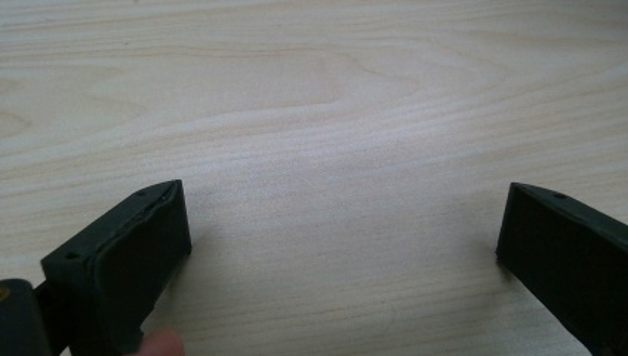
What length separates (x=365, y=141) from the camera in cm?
11.6

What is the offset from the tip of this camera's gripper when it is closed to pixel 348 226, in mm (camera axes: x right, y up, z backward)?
(1, -8, 10)

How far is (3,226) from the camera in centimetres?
10.3

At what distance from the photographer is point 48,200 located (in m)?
0.107

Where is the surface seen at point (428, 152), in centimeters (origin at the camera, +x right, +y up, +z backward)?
(4.1, 0.9, -11.5)

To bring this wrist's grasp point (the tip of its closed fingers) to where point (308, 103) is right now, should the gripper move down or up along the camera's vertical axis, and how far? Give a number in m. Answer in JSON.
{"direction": "up", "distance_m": 0.036}

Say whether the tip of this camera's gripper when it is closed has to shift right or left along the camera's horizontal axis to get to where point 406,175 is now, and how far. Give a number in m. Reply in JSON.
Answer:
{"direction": "right", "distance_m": 0.022}

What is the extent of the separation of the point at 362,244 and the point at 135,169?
0.081 m

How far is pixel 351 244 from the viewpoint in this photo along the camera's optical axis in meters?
0.101

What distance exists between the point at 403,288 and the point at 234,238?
0.177ft

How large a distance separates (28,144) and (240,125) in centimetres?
7.5

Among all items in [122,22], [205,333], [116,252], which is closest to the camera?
[116,252]

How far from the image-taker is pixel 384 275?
0.098m

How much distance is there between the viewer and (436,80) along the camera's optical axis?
128 millimetres

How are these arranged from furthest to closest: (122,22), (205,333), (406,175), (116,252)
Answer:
(122,22)
(406,175)
(205,333)
(116,252)

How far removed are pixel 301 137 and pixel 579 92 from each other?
0.366 ft

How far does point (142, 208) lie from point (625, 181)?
0.494ft

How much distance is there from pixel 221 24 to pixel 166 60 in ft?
0.095

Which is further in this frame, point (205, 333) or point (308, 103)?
point (308, 103)

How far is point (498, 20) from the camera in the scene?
0.142 meters

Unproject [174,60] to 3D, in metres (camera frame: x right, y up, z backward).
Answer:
(-0.059, 0.049, -0.134)

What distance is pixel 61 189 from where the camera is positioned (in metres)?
0.109

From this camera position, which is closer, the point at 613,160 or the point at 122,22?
the point at 613,160

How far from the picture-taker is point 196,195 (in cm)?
10.8

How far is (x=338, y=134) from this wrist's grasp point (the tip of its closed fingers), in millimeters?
24

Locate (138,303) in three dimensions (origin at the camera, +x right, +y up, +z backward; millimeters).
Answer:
(-37, -26, -67)

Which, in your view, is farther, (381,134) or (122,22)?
(122,22)
